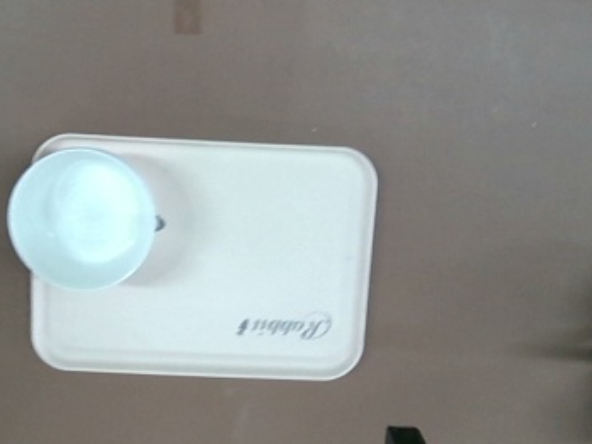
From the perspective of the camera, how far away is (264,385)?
63.6 cm

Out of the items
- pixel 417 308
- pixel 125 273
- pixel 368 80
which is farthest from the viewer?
pixel 417 308

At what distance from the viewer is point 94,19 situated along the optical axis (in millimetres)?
549

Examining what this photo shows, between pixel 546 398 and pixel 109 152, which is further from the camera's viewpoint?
pixel 546 398

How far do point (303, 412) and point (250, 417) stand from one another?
5.1 centimetres

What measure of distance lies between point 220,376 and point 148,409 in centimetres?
7.6

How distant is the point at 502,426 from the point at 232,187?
35.6 centimetres

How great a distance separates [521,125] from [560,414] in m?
0.29

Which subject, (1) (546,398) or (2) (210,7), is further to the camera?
(1) (546,398)

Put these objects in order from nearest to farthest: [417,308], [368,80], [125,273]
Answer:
1. [125,273]
2. [368,80]
3. [417,308]

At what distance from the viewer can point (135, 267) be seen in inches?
21.62

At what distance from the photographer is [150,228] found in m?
0.55

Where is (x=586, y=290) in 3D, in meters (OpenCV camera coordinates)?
(0.274, 0.064, 0.655)

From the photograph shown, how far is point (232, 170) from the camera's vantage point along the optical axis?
0.59 meters

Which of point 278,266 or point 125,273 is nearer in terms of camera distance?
point 125,273

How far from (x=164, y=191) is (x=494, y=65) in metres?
0.32

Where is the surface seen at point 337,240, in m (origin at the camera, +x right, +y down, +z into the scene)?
(0.037, 0.017, 0.614)

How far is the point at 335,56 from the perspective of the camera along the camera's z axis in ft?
1.91

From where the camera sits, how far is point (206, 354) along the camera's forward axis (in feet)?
2.04

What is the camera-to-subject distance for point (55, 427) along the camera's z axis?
2.035 ft

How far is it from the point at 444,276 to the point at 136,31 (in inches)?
14.14

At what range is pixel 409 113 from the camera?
0.60 meters

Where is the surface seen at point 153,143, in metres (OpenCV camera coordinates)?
(-0.126, -0.070, 0.575)
